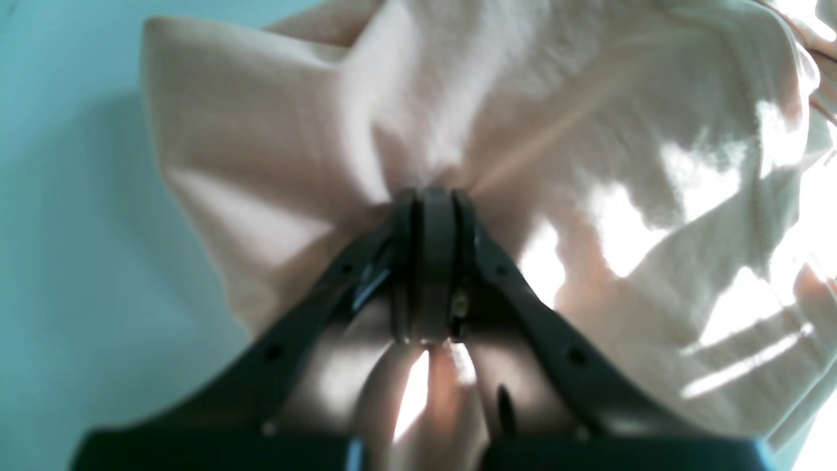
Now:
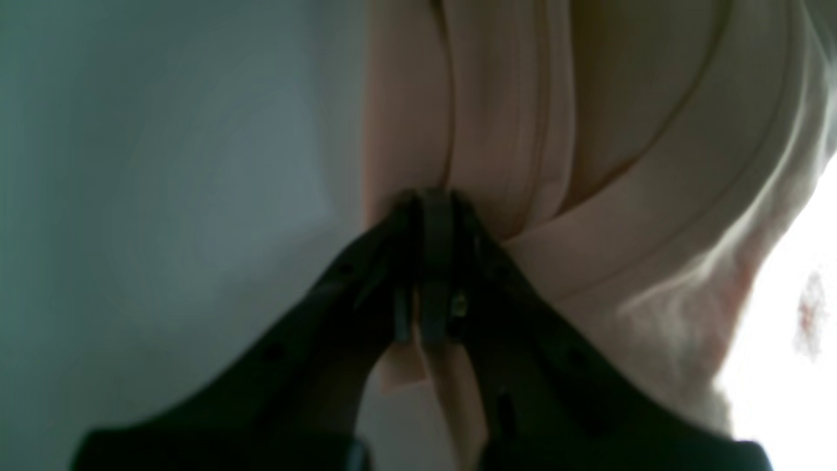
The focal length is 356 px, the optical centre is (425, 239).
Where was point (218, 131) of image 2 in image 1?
[28, 264]
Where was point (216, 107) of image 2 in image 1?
[24, 235]
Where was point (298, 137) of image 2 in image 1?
[132, 262]
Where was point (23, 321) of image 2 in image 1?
out of view
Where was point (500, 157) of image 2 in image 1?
hidden
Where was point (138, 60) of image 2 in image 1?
out of view
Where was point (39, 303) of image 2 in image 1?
out of view
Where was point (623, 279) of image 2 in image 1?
hidden
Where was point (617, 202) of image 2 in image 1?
hidden
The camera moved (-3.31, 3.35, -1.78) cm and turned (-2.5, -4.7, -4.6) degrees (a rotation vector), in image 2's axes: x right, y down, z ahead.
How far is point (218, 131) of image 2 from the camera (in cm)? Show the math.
Same point in image 1: (28, 264)
Lens distortion: too large to triangulate
Estimated depth ≈ 13.0 cm
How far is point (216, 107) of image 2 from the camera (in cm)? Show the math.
Same point in image 1: (24, 235)
Lens distortion: too large to triangulate
Estimated depth ≈ 13.0 cm
